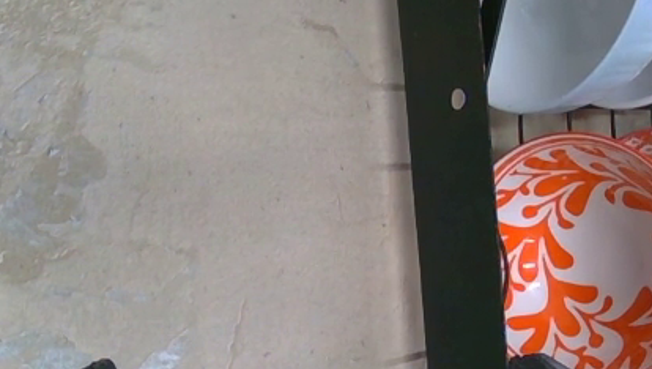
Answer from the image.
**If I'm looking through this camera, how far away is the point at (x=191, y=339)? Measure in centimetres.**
26.8 cm

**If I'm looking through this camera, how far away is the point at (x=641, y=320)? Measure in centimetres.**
28.4 cm

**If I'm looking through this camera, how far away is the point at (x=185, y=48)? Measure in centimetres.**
28.0 cm

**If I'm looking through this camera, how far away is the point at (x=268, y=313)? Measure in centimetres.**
28.5 cm

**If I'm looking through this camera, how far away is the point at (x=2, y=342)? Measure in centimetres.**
23.6 cm

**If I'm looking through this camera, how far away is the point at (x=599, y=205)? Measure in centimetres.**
31.0 cm

